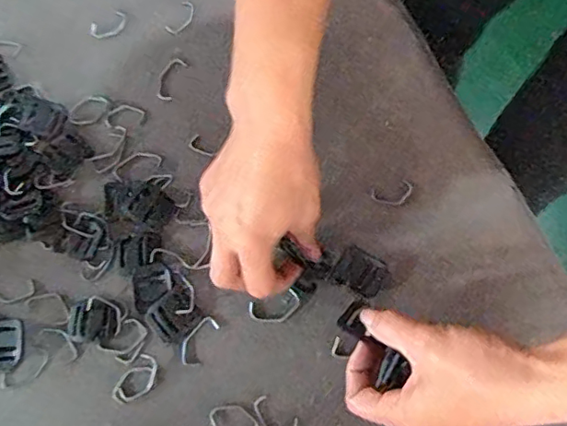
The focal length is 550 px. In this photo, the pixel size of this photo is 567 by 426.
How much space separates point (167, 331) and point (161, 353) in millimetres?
16

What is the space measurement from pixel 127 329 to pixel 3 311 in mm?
95

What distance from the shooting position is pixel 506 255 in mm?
406

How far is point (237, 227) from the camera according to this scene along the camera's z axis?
0.332m

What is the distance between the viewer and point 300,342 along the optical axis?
396 mm

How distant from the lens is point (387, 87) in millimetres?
451

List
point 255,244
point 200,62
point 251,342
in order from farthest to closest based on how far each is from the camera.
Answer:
point 200,62 → point 251,342 → point 255,244

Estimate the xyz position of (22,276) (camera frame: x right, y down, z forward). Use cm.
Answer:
(-19.6, 4.7, 41.6)

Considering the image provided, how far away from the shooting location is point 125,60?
1.511 feet

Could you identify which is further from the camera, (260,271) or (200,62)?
(200,62)

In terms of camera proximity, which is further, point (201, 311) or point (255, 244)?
point (201, 311)

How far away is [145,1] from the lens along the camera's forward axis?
476 mm

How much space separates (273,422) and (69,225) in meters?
0.210

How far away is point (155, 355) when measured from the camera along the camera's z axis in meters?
0.397

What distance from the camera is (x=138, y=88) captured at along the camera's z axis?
0.453m

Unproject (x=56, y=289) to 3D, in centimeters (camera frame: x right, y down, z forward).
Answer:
(-16.8, 5.7, 41.2)

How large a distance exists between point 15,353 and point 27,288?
4.8cm

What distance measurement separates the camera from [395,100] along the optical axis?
44.9 cm

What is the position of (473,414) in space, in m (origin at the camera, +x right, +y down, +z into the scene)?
(0.099, 0.105, 0.289)

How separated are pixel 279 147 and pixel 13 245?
23.6 centimetres

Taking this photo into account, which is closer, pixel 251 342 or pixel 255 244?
pixel 255 244

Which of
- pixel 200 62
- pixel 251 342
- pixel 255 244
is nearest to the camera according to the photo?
pixel 255 244

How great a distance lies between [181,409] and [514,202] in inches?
11.24
